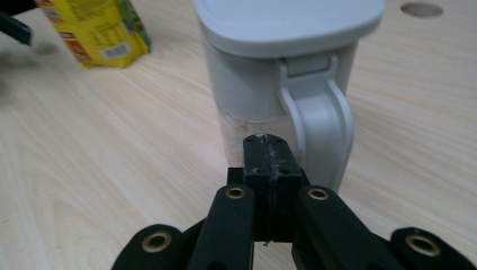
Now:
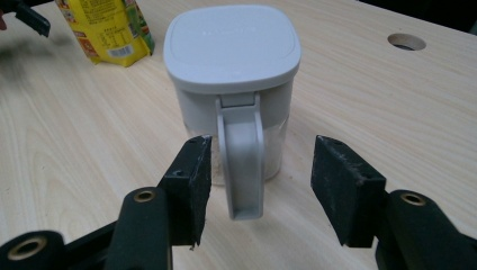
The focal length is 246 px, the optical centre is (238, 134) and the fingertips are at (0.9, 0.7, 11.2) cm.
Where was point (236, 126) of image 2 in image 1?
[306, 101]
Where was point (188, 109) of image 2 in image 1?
[229, 90]
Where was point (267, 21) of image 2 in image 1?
out of view
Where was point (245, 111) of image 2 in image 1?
[315, 81]
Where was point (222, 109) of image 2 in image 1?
[289, 79]
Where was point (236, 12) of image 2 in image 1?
out of view
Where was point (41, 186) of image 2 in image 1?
[45, 212]
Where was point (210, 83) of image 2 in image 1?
[280, 40]
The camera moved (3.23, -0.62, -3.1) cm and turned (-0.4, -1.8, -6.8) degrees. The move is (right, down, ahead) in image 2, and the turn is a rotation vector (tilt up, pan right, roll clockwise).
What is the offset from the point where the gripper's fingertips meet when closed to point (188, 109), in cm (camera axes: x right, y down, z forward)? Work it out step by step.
Same point in image 1: (229, 90)
Lens distortion: small
Without the rotation = (229, 90) rotated by (0.4, 1.8, 6.8) degrees = (242, 88)
Parallax in x = 242 − 188 = 54 px
Pixels from centre = 242 − 238 = 4 px
Depth = (focal length × move right − pixels from centre × move ahead) ÷ parallax = (246 × 3.23 − 4 × (-3.1)) ÷ 54 = (794.58 − (-12.4)) ÷ 54 = 806.98 ÷ 54 = 14.9 cm
Right of the camera = (x − centre x) × depth ÷ focal length = (188 − 238) × 14.9 ÷ 246 = -3.0 cm
Down from the camera = (y − centre y) × depth ÷ focal length = (109 − 134) × 14.9 ÷ 246 = -1.5 cm
Offset = (right, down, depth) − fingertips = (-3.0, -1.5, 14.9) − (0.9, 0.7, 11.2) = (-3.9, -2.2, 3.7) cm
Between the fingers? no
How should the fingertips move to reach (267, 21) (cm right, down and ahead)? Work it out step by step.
Same point in image 1: out of view, so can't triangulate
Estimated depth ≈ 15.7 cm
Right of the camera = (x − centre x) × depth ÷ focal length = (267 − 238) × 15.7 ÷ 246 = 1.9 cm
Down from the camera = (y − centre y) × depth ÷ focal length = (21 − 134) × 15.7 ÷ 246 = -7.2 cm
Offset = (right, down, depth) − fingertips = (1.9, -7.2, 15.7) − (0.9, 0.7, 11.2) = (1.0, -7.9, 4.5) cm
Between the fingers? no
